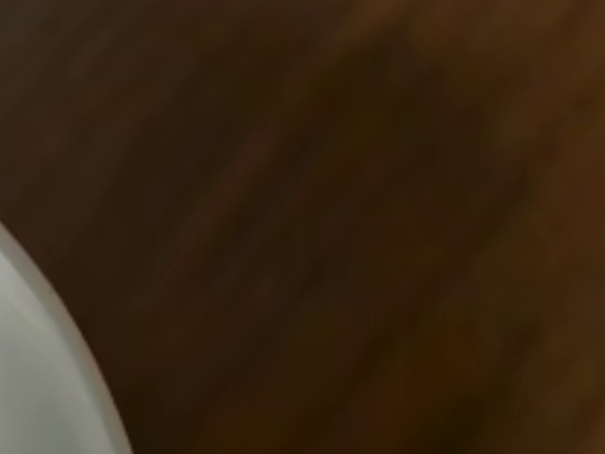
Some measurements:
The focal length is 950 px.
Input: I want to know how far pixel 571,190 is from the camera.
A. 8.9 inches
B. 5.0 inches
Output: B. 5.0 inches
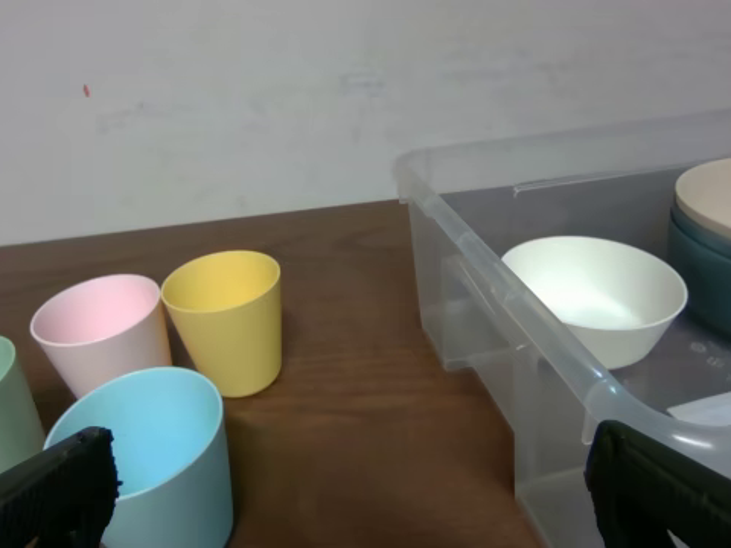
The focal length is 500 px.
Input: I want to know how far pixel 248,236 is from the camera.
A. 21.6 inches
B. 34.9 inches
Output: A. 21.6 inches
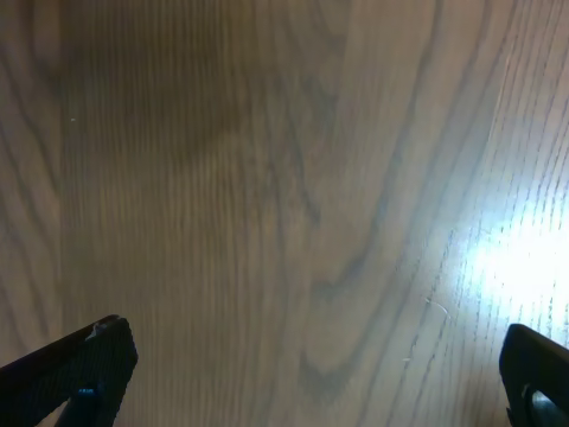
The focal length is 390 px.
Input: I want to know how far pixel 465,267 is from the camera.
A. 9.8 inches
B. 4.6 inches
C. 2.1 inches
D. 20.9 inches
Output: A. 9.8 inches
